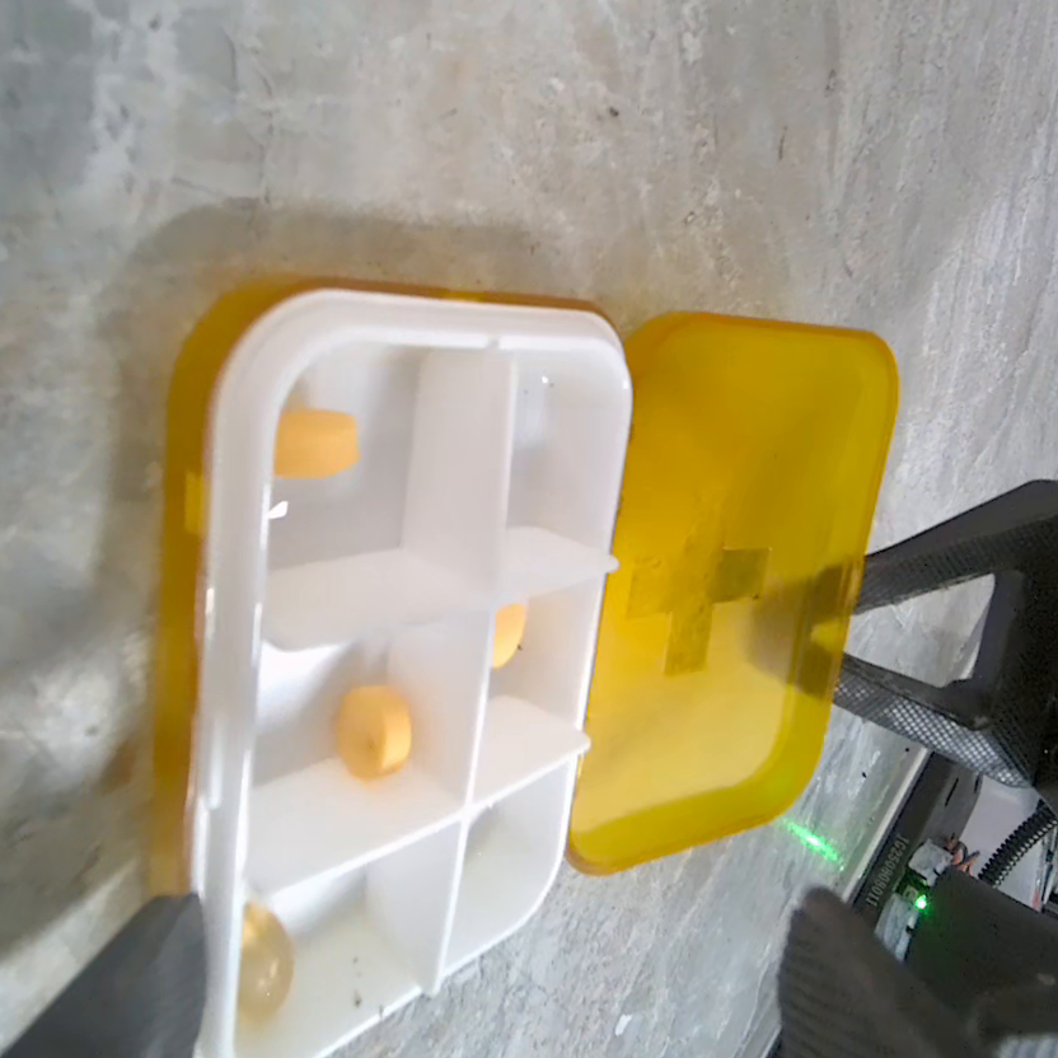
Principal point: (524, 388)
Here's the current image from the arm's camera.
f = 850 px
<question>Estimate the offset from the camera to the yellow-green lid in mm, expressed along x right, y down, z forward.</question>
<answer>(37, 40, 162)</answer>
